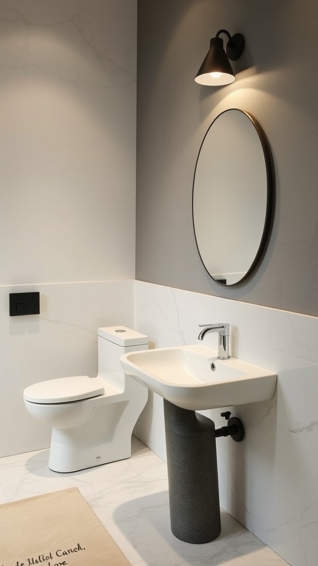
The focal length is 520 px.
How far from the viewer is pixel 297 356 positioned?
5.98 ft

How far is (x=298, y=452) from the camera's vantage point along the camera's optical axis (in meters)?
1.83

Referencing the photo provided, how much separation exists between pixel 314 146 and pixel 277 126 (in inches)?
9.1

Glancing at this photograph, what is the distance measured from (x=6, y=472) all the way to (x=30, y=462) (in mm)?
146

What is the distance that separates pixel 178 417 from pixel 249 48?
147 cm

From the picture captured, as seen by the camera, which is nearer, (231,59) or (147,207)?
(231,59)

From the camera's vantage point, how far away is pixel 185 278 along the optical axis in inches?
102

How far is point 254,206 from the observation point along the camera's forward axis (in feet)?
6.69

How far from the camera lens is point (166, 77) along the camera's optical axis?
2.74m

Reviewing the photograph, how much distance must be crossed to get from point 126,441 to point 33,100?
1911 millimetres

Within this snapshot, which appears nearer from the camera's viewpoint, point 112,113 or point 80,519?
point 80,519

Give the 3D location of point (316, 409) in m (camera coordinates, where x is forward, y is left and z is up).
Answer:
(1.75, -0.53, -0.43)

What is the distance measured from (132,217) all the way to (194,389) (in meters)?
1.60

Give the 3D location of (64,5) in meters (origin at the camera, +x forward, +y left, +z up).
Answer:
(2.82, 0.51, 1.51)

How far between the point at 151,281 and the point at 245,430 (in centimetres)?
113

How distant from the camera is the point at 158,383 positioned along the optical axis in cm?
185

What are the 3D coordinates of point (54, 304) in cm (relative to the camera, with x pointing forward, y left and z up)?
(292, 59, -12)

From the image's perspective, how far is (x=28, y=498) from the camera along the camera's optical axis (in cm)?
237

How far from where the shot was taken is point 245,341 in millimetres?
2113

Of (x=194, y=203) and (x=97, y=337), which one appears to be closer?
(x=194, y=203)

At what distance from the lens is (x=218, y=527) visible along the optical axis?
2082mm
